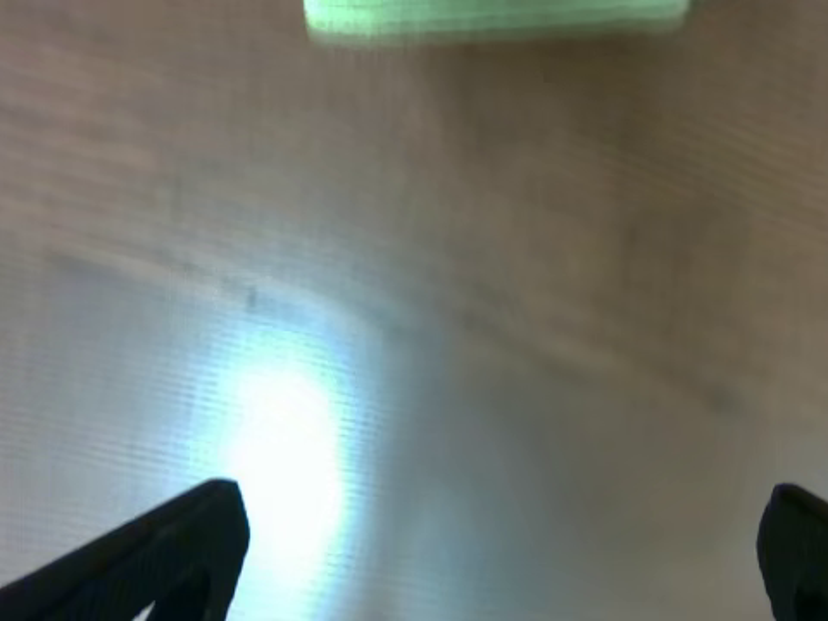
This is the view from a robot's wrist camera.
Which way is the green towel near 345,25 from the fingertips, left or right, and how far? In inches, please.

2.3 in left

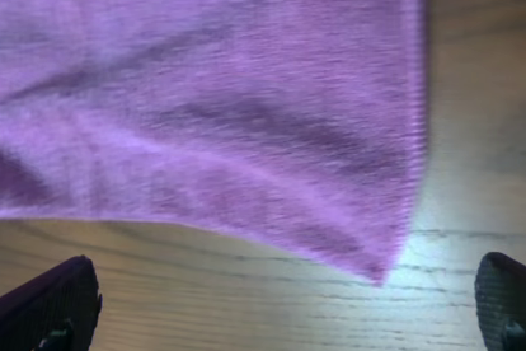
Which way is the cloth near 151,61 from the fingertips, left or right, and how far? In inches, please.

2.4 in left

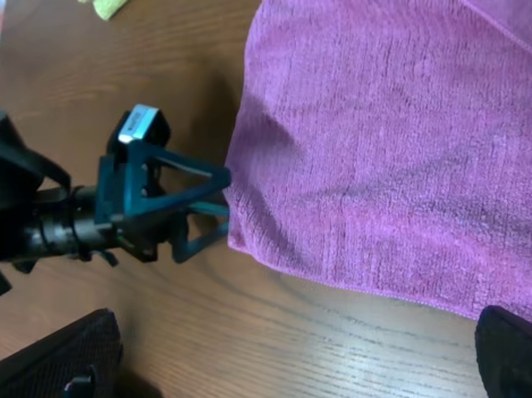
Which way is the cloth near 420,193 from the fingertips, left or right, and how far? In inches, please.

3.7 in right

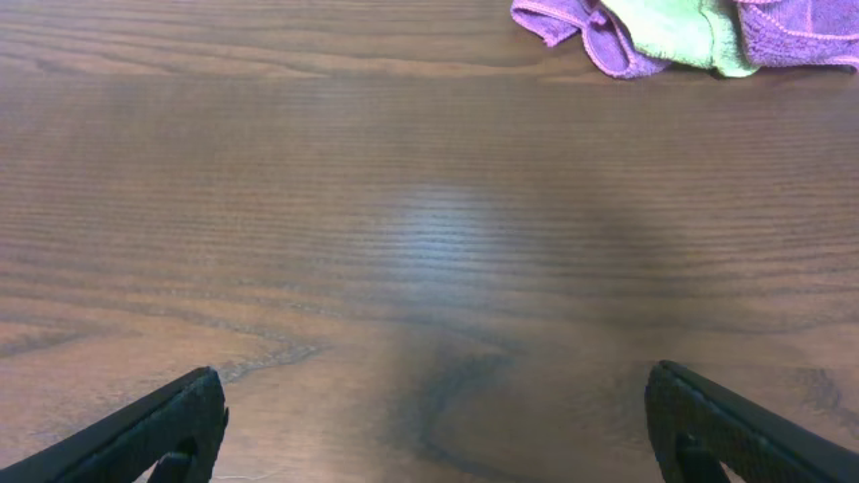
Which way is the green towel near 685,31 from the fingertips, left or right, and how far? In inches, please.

5.9 in right

